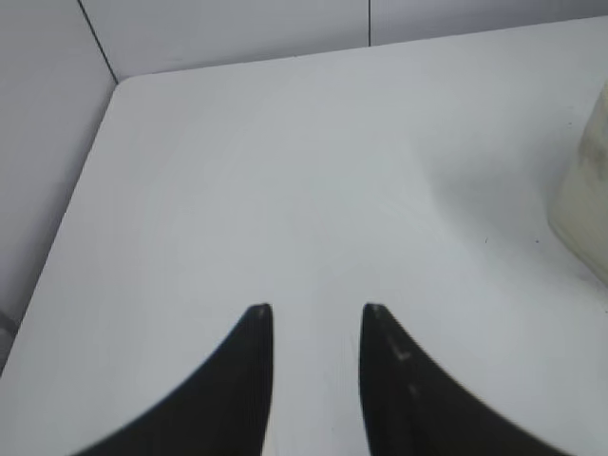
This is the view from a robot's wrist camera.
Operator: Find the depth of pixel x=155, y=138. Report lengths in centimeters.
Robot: 58.9cm.
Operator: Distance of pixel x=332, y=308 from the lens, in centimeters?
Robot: 39.8cm.
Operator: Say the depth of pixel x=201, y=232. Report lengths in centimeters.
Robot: 47.2cm.
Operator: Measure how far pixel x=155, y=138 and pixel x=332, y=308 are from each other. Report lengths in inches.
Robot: 13.2in.
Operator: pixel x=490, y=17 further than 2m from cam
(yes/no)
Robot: No.
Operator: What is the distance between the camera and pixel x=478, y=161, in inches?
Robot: 19.7in.
